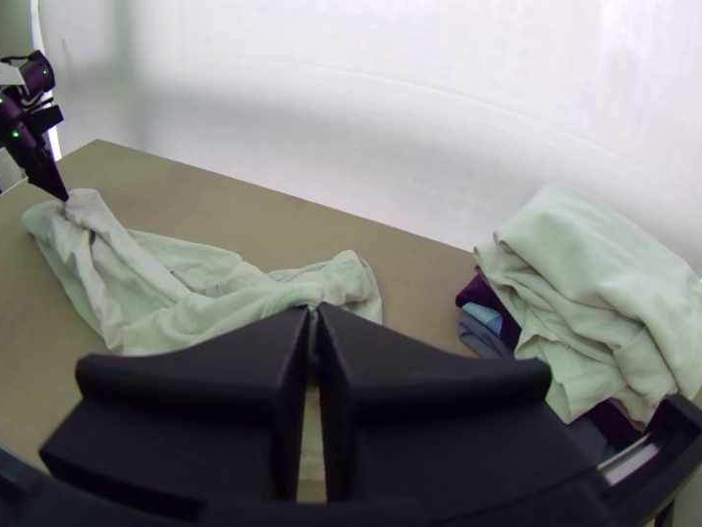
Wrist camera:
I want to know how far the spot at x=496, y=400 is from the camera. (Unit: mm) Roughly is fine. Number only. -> 42
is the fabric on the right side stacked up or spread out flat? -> it's stacked up in a loose pile.
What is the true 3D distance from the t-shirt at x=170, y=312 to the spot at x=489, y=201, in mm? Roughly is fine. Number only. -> 470
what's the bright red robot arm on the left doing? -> the arm on the left is actually dark, mostly black and purple, and its tip is at the pale fabric.
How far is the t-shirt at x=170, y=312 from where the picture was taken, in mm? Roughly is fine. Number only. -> 278
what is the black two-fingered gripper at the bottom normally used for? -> it's used for grasping and holding things.
